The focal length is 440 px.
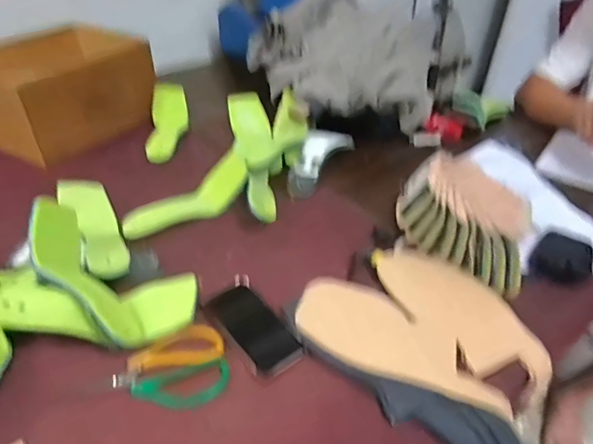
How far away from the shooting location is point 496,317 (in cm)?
56.9

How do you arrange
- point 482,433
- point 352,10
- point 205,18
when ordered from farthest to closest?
1. point 205,18
2. point 352,10
3. point 482,433

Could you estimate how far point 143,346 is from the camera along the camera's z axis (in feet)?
1.70

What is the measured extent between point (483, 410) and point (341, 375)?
0.16 metres

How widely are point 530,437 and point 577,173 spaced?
0.70 metres

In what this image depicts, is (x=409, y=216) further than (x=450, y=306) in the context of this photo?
Yes

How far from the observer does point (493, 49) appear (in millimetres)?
2266

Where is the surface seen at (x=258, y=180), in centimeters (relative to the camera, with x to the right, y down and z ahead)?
(-6.4, -7.2, 74.6)

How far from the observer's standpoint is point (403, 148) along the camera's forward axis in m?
0.96

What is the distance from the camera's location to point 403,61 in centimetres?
85.9

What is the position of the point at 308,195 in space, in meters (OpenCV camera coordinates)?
(0.023, -0.049, 0.807)

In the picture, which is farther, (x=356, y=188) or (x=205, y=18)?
(x=205, y=18)

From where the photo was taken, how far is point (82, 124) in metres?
0.88

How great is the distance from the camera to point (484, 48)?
2268 mm

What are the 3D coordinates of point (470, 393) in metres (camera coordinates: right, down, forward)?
(0.200, 0.198, 0.501)

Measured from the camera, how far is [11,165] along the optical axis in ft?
3.50

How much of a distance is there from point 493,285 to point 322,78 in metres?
0.57

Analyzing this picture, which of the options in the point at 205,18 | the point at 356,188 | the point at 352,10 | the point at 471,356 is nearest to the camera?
the point at 471,356

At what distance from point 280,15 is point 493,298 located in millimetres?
803

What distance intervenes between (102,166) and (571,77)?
1.13m

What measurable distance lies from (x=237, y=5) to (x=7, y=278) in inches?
38.27

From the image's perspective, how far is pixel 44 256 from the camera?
0.54 m

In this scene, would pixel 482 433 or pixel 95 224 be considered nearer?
pixel 482 433
